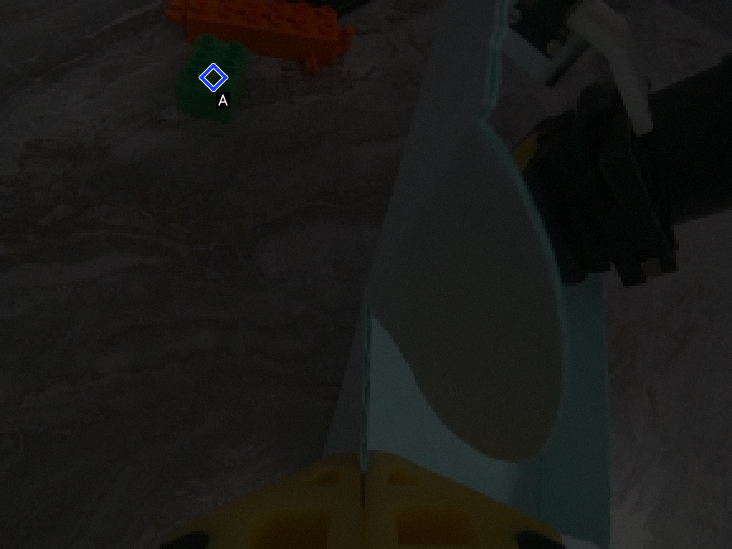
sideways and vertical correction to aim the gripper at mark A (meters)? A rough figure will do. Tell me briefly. Shift 0.08m left and 0.07m up.
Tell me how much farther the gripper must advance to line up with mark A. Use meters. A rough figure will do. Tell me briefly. Mark A is 0.23m ahead.
